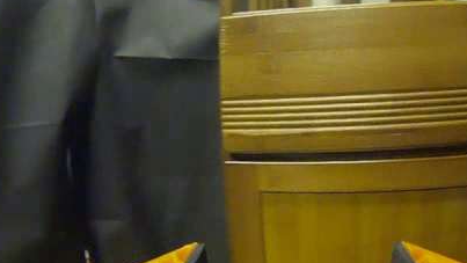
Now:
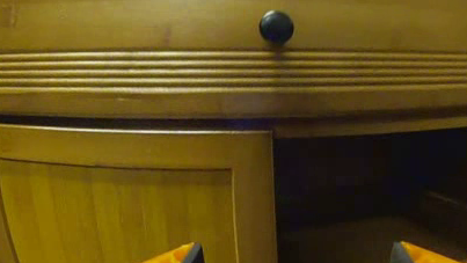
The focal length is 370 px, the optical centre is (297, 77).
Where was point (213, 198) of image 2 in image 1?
[463, 211]
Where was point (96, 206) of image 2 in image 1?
[361, 226]
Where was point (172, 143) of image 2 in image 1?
[436, 168]
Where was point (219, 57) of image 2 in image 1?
out of view
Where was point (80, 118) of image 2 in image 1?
[352, 152]
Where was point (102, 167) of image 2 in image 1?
[372, 192]
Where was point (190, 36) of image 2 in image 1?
[448, 77]
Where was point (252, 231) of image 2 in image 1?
out of view
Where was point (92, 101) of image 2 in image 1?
[364, 137]
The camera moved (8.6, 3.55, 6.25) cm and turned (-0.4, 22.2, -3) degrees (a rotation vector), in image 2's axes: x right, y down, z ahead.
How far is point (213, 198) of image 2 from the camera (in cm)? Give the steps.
Match in image 1: (463, 211)
Lens distortion: too large to triangulate
Depth by eye ≈ 26.6 cm
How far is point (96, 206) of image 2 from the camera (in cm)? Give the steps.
Match in image 1: (361, 226)
Lens distortion: too large to triangulate
Depth by eye ≈ 24.5 cm
